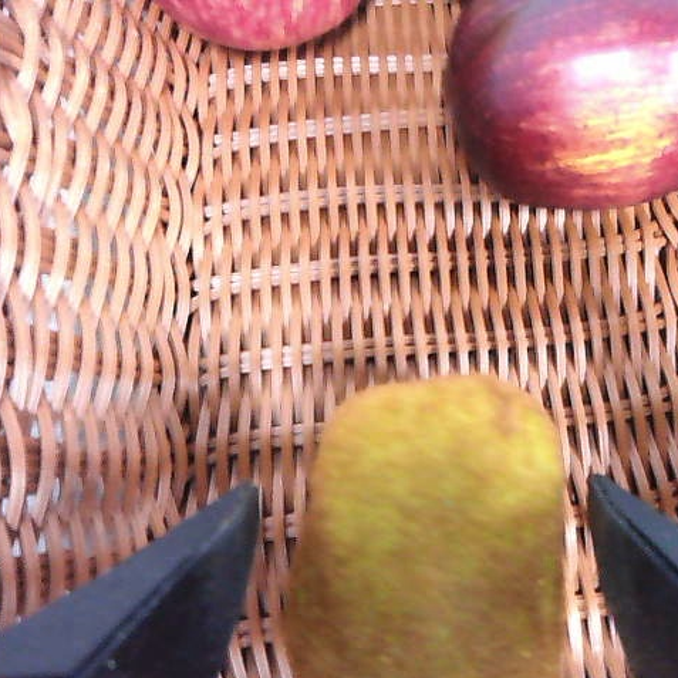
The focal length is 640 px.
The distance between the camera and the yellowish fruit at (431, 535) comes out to one hundred ten millimetres.
